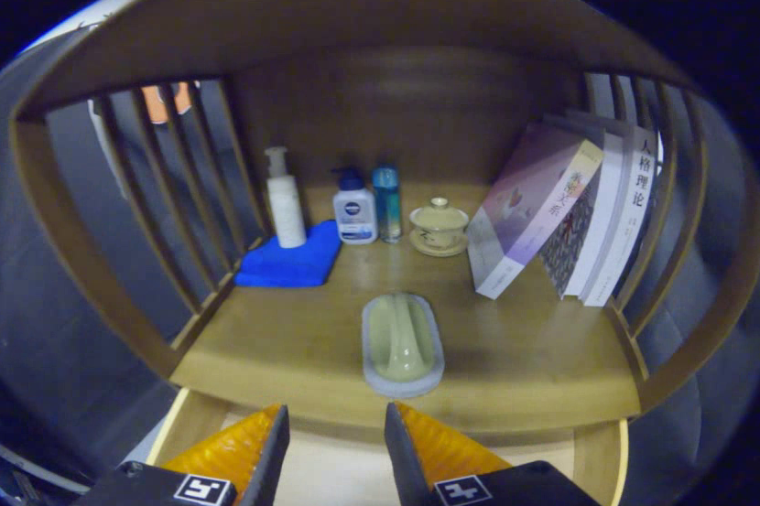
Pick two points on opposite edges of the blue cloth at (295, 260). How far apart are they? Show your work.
Physical size ≈ 16.0 cm
Opposite edges: (235, 278), (339, 248)
Size in pixels = √((339 − 235)² + (278 − 248)²) = 108 px
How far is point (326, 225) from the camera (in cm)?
47.5
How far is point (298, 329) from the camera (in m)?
0.33
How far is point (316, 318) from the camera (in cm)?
34.0
